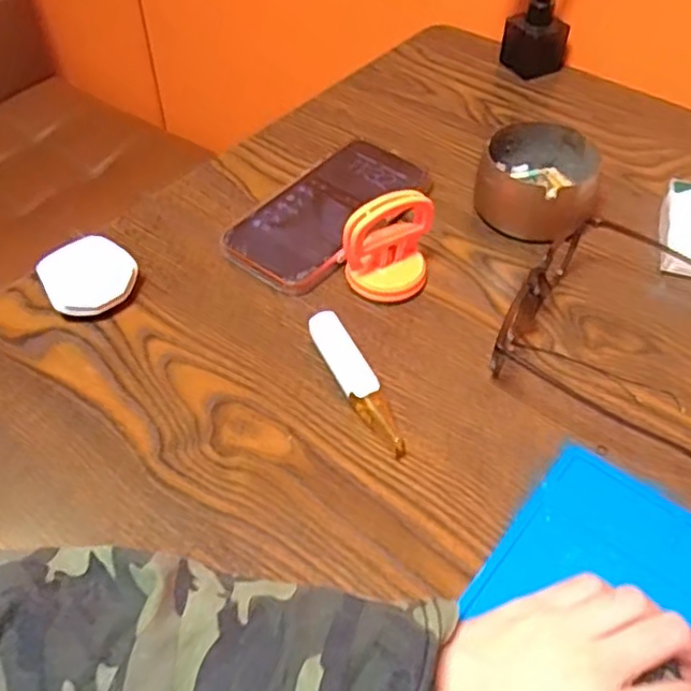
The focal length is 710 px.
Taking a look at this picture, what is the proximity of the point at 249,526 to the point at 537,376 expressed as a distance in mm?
196

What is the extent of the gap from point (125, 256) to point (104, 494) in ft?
0.555

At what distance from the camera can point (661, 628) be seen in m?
0.293

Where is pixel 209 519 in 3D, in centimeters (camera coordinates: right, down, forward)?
(-7.2, 9.2, 37.5)

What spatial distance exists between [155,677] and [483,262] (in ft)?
1.152

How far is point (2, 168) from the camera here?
1.108 meters

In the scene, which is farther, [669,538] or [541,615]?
[669,538]

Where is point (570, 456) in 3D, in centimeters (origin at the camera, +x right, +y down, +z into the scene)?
(12.6, 6.2, 39.9)

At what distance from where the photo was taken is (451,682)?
284 mm

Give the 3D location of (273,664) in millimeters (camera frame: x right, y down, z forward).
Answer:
(-28, 122, 270)

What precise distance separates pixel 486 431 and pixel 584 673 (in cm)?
15.5

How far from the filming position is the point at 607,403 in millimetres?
424

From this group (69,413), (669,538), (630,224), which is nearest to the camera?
(669,538)

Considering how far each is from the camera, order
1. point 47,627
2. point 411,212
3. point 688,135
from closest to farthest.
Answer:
point 47,627
point 411,212
point 688,135

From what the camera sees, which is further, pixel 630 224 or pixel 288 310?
pixel 630 224

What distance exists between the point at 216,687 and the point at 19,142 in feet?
3.593

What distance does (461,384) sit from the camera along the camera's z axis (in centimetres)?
43.6

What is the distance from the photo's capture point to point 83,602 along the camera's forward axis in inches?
12.00

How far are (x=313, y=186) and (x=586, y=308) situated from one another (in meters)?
0.220

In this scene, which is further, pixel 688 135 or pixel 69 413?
pixel 688 135

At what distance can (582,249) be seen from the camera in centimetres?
51.8

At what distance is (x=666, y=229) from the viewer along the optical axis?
1.659ft

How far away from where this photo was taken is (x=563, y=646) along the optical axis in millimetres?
289
